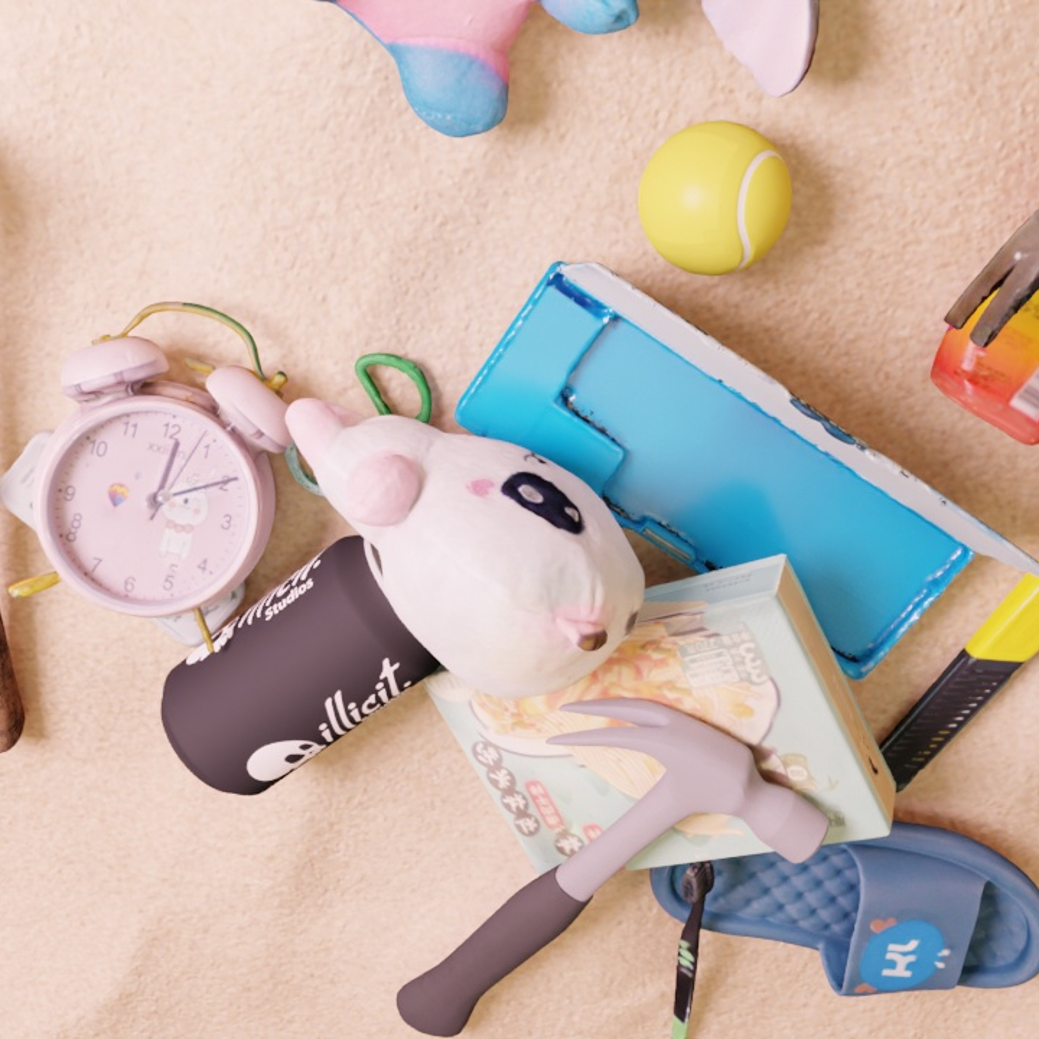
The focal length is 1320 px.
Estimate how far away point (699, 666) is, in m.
0.63
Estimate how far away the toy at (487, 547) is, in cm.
59.1
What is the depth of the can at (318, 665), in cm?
66.6
